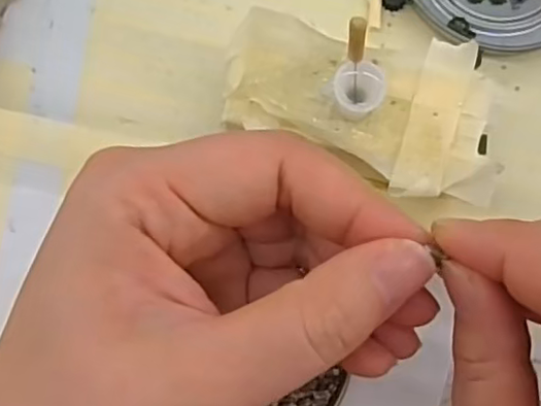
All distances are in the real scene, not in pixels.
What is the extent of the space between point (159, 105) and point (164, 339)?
0.11m

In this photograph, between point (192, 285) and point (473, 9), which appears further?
point (473, 9)

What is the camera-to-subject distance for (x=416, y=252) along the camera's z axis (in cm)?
14.1

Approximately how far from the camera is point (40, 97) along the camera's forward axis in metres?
0.24

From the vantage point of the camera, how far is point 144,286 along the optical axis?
146mm

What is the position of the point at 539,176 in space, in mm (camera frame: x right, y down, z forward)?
(97, -9, 222)

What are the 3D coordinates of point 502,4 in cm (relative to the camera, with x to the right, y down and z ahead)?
(8.4, -7.1, 23.1)

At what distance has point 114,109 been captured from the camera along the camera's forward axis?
23.4 cm

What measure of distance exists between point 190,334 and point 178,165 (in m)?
0.04

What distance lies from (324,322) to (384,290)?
0.65 inches

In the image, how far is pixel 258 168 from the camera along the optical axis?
0.487 feet

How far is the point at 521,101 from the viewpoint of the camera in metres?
0.23

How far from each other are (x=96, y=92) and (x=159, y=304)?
0.371 ft

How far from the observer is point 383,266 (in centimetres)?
13.9

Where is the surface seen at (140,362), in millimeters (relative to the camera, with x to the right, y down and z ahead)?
(-27, 34, 137)

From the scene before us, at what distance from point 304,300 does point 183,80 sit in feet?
0.40

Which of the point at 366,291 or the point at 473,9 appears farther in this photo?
the point at 473,9

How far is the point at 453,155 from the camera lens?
0.19 meters

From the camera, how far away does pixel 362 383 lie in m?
0.22
